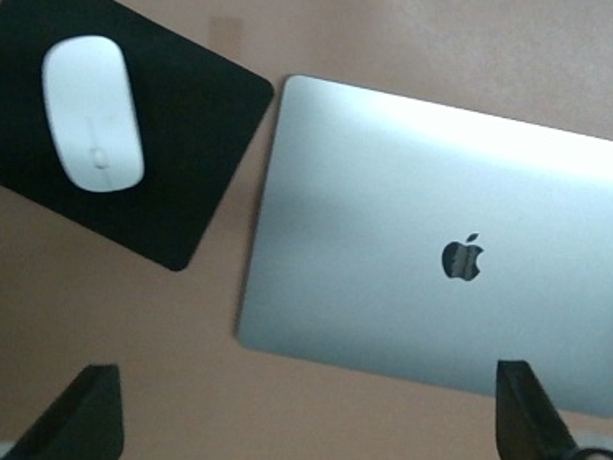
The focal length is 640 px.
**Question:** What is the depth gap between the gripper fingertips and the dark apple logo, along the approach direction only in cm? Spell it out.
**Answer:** thirty centimetres

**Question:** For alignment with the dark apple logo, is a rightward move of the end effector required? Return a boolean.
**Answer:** true

